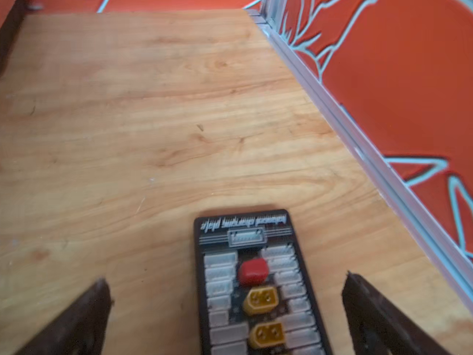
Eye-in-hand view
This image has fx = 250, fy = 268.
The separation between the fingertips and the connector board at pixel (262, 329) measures 5.0 centimetres.
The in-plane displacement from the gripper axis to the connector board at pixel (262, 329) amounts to 1.7 centimetres right and 4.5 centimetres down.
